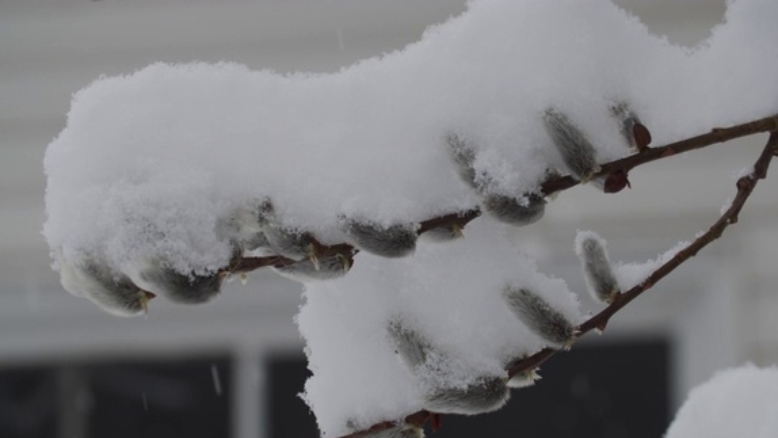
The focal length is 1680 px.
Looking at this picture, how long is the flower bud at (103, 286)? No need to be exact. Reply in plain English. Somewhere around 0.04 m.
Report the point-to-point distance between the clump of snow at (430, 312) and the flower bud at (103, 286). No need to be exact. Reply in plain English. Around 0.14 m.
